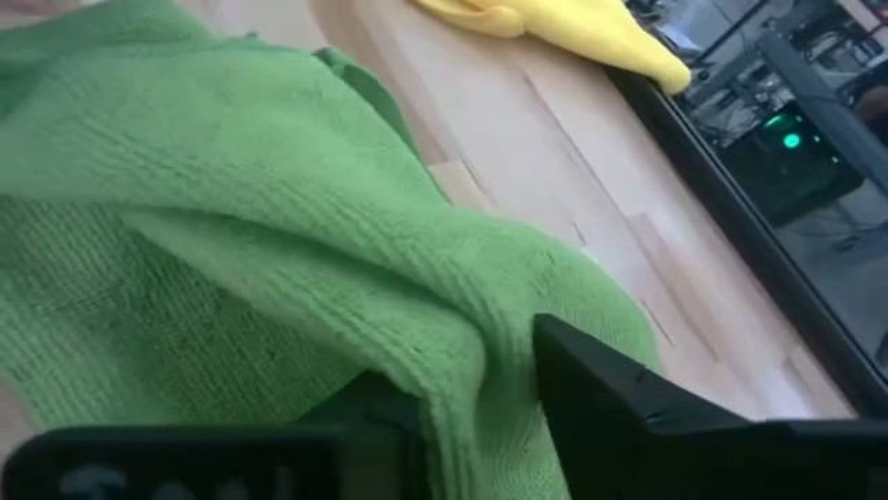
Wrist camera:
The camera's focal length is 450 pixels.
Input: Please give the horizontal and the vertical move that line up the jaws with the green cloth at (244, 259).
Output: 2.0 inches left / 0.9 inches up.
Input: For alignment with the yellow towel at (590, 27), is a rightward move of the end effector required? Answer yes or no.
Output: Yes.
Input: Would the hand remain short of the yellow towel at (590, 27) following a 5 inches forward move along its axis? Answer yes or no.
Output: Yes.
Input: What's the range from the camera to the green cloth at (244, 259)?
Output: 3.5 inches.
Input: I'd like to know the vertical offset, gripper frame, from my fingers' line to the yellow towel at (590, 27).
Output: 3.7 inches up.
